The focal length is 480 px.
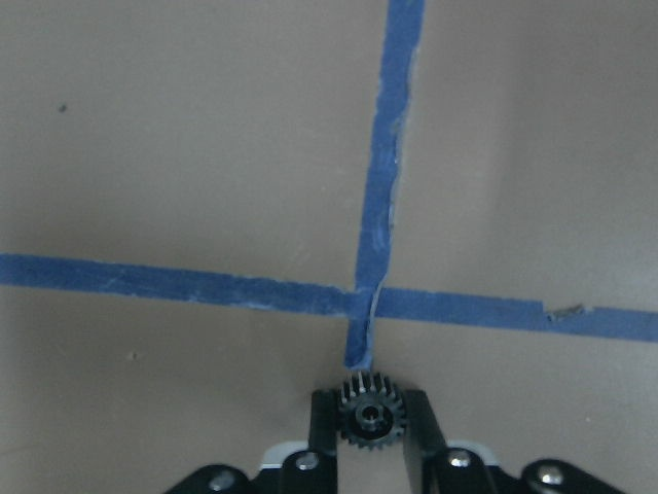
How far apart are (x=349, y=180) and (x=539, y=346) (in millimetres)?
81

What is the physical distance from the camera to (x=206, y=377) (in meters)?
0.15

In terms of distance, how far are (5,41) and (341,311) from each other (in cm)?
12.2

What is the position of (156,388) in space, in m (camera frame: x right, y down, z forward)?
(-0.056, 0.045, 0.153)

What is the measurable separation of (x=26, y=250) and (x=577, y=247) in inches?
6.57

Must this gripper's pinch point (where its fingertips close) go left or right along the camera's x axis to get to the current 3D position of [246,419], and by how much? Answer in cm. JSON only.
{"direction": "left", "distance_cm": 4.0}

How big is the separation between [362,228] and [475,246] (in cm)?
3.5

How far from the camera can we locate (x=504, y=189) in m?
0.14

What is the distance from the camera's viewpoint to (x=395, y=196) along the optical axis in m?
0.14

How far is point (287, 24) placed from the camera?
0.13m

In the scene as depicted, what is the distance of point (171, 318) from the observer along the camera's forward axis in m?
0.15

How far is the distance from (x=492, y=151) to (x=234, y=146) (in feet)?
0.25

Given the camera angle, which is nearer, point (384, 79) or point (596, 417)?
point (384, 79)

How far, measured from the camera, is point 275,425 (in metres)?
0.16

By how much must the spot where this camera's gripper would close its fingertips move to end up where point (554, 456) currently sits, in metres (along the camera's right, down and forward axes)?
(0.063, 0.013, 0.000)

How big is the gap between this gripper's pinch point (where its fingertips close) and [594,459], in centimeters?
7.8

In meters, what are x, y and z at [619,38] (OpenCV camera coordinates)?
(0.081, -0.059, 0.134)

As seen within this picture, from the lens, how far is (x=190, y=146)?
0.14 metres

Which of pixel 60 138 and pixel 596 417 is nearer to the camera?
pixel 60 138

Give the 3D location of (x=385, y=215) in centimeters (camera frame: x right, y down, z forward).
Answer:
(1.6, -1.0, 14.3)

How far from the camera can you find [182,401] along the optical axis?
6.05 inches

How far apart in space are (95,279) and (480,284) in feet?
0.39

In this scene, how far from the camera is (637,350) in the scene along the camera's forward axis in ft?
0.50
